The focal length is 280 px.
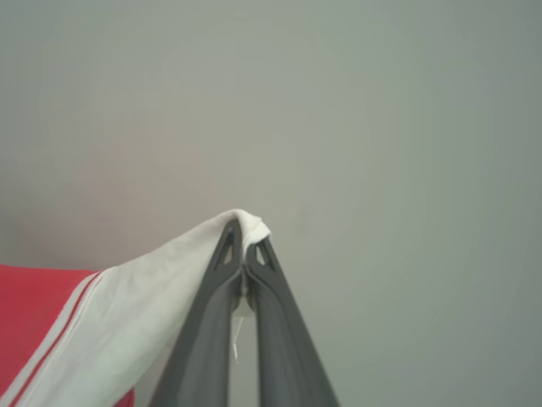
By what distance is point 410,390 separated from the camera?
0.306 meters

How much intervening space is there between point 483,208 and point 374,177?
0.344 ft

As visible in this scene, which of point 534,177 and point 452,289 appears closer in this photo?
point 534,177

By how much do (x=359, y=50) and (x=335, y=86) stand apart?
0.037 m

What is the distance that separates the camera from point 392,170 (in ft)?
0.974

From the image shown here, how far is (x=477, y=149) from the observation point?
28.3 cm

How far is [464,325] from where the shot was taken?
12.52 inches

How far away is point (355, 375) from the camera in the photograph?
1.028 ft

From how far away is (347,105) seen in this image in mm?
288

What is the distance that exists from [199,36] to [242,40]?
0.151 feet

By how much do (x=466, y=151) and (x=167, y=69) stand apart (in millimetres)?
312

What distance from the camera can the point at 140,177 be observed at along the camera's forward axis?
1.058 feet

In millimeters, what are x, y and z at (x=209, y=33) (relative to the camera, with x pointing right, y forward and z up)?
(-63, 279, 176)

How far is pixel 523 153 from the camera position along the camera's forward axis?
278mm

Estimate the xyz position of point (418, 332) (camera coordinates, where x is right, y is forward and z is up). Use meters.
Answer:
(0.150, 0.305, -0.132)

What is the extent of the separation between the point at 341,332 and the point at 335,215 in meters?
0.128

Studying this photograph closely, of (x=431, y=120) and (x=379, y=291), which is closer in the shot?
(x=431, y=120)

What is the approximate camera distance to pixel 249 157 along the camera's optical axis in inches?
12.16

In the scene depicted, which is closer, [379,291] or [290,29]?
[290,29]

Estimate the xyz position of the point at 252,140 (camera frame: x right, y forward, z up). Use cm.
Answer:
(-2.1, 30.4, 6.9)

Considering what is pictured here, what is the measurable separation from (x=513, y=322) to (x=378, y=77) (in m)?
0.288
